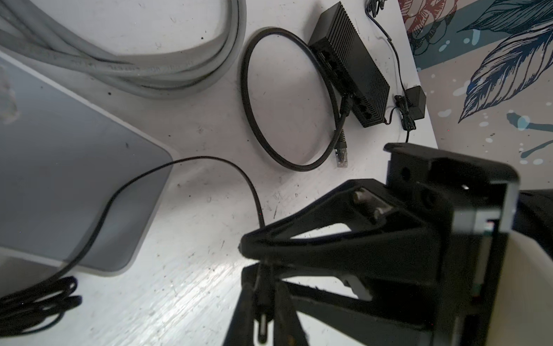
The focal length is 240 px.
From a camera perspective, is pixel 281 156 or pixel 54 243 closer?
pixel 54 243

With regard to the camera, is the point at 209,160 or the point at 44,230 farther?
the point at 209,160

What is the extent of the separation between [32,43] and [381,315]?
0.668 ft

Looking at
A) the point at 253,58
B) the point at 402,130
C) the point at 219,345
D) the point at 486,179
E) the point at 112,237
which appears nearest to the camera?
the point at 486,179

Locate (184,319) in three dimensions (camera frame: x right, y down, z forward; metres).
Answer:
(-0.062, 0.090, 0.159)

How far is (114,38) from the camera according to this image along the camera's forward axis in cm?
13.9

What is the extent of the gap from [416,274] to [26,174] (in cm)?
16.5

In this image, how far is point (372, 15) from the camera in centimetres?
39.6

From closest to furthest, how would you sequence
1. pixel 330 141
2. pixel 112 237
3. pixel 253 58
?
pixel 112 237 < pixel 253 58 < pixel 330 141

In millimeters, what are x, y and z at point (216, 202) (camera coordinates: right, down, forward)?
(-47, 21, 179)

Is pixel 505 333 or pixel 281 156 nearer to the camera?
pixel 505 333

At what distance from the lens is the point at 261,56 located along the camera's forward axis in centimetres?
22.2

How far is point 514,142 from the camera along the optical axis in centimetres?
53.8

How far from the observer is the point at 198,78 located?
170mm

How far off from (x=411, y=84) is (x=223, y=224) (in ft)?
1.59

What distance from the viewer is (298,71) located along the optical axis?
0.843ft

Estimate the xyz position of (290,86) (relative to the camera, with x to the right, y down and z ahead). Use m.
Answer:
(0.014, -0.086, 0.246)

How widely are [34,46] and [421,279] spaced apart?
0.19 m

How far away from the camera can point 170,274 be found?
0.15 meters

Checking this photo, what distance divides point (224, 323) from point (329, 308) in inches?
4.15

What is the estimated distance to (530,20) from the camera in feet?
1.45

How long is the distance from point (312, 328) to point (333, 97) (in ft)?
0.76

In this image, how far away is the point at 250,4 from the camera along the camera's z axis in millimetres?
217
